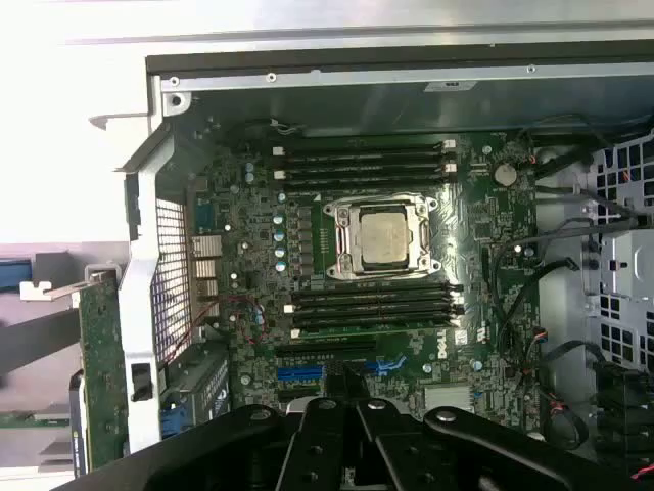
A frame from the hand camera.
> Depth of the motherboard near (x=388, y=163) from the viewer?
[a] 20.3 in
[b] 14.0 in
[b]
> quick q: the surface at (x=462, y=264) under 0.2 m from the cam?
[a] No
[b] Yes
[a]
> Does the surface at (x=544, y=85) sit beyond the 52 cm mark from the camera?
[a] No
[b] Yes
[a]
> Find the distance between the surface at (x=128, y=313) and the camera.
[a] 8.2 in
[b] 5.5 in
[a]
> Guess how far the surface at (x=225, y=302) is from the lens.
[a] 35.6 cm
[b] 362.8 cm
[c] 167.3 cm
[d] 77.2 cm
[a]
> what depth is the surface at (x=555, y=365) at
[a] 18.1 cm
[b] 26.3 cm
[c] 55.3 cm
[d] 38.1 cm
[d]
